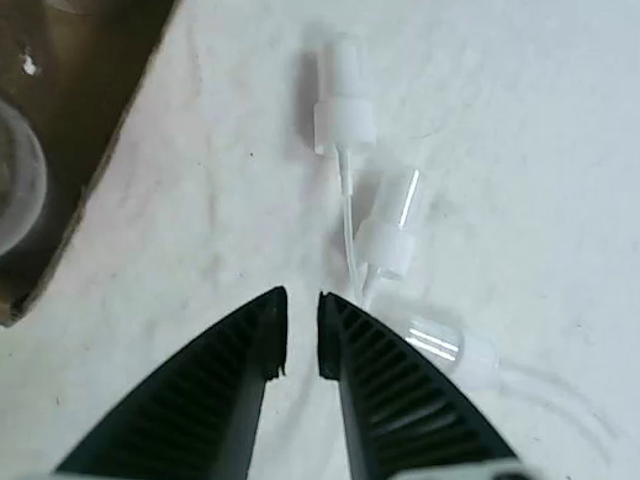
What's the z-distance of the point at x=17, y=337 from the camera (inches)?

From the lens, the point at x=17, y=337 is about 7.4 in away.

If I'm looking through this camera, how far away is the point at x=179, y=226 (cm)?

The z-distance from the camera to the point at x=179, y=226 is 21.0 cm.

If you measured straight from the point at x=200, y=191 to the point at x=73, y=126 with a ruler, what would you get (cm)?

The point at x=73, y=126 lies at a distance from the point at x=200, y=191 of about 4.9 cm.

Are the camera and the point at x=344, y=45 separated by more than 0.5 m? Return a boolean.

False

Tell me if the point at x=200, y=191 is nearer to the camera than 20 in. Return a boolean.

True

